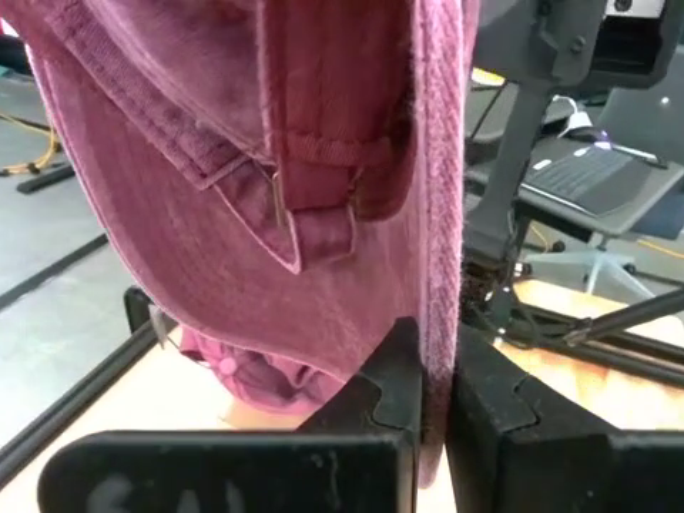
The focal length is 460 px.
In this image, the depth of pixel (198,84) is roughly 15.7 centimeters.
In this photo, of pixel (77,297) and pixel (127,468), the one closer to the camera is pixel (127,468).
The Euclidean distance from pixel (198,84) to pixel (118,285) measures 226.7 centimeters.
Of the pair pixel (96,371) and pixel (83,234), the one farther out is pixel (83,234).
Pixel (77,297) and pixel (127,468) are 235.6 centimeters apart.
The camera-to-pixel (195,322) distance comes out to 18.6 centimeters.
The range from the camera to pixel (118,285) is 220.0 centimeters.
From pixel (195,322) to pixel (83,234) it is 274.4 centimeters.
